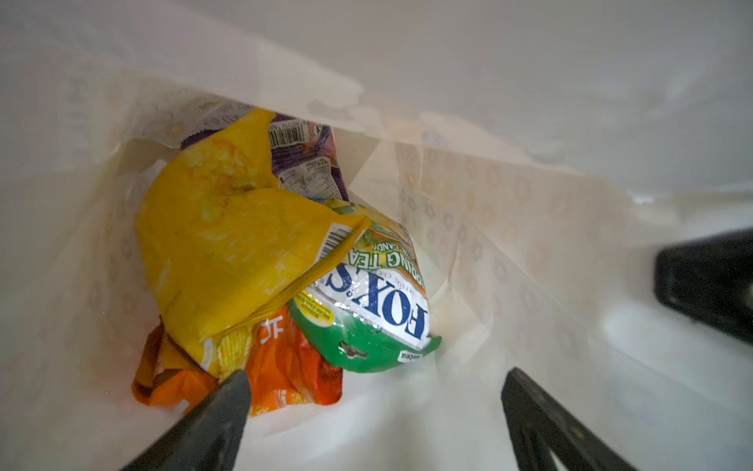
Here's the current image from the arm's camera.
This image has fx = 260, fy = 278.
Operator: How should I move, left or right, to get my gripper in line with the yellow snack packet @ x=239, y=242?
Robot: left
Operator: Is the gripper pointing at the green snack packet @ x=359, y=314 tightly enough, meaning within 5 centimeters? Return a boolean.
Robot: true
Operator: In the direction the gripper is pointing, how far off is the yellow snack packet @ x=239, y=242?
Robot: 53 millimeters
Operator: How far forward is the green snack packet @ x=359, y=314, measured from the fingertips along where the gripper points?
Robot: 52 millimeters
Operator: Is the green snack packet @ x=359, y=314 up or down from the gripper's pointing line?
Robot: down
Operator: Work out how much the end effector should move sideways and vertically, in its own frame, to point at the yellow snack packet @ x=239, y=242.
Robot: left by 67 millimeters; up by 23 millimeters
